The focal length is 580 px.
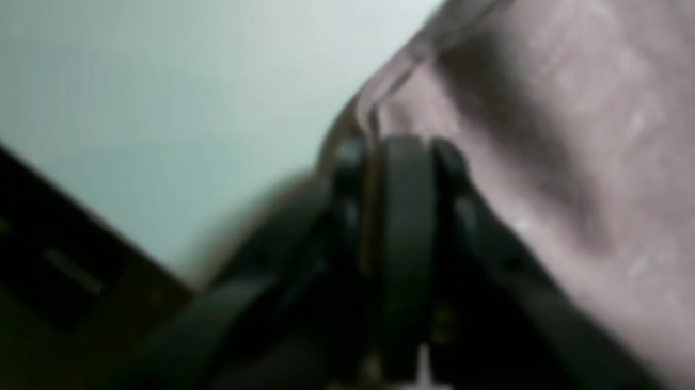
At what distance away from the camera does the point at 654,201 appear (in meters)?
0.14

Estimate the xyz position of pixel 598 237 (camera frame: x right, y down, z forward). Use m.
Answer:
(0.063, 0.011, 0.141)

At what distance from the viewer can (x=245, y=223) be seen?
128 millimetres

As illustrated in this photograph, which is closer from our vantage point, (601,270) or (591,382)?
(591,382)

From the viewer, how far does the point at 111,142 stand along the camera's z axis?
12.4 centimetres

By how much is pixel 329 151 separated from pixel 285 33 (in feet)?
0.09

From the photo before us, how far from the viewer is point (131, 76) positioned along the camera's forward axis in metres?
0.12

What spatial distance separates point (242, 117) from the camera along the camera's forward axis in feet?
0.42

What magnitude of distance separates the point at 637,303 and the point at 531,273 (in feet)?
0.26

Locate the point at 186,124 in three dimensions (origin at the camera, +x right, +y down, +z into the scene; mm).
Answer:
(-34, -15, 126)

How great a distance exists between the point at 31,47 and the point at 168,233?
0.05 m

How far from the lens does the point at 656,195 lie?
0.14m

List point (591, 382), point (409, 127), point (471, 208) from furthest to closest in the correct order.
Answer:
point (409, 127) → point (471, 208) → point (591, 382)

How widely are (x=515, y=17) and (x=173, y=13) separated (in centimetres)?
7.6

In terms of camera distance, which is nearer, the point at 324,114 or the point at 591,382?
the point at 591,382

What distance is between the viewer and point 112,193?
124 mm

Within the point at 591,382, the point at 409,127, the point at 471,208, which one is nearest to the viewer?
the point at 591,382

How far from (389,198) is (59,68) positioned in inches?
2.91

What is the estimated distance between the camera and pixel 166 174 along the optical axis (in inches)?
4.94

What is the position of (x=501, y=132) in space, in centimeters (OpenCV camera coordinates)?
(3.6, -1.5, 13.5)

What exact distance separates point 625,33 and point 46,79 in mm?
132

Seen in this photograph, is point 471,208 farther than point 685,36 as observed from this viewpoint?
No

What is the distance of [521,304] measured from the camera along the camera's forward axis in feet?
0.25
